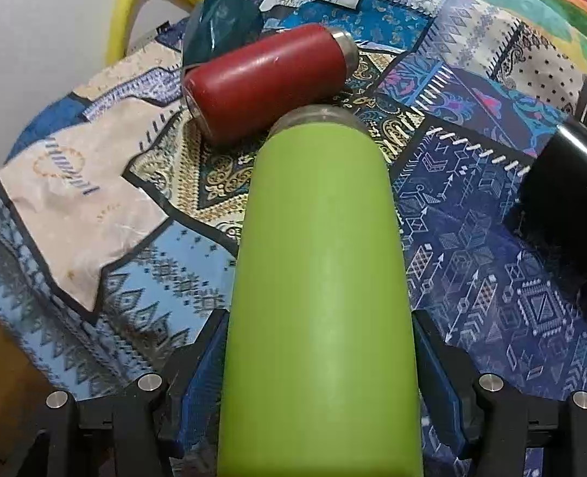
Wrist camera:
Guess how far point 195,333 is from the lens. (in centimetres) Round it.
15
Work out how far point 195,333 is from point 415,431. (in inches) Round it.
4
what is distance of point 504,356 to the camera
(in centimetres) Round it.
13
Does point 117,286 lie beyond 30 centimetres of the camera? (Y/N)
N.
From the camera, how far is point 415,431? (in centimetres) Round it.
7
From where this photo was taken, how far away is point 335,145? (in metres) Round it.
0.12
